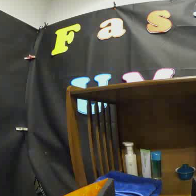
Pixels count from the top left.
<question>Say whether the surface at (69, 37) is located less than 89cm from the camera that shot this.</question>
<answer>No</answer>
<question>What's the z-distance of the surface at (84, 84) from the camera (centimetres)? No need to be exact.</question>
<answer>130</answer>
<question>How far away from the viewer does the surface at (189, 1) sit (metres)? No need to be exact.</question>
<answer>1.24</answer>
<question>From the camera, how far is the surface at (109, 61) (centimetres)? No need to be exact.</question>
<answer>130</answer>
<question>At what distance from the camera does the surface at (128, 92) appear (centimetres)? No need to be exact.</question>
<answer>48</answer>
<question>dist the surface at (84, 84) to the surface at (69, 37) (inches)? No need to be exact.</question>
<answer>23</answer>
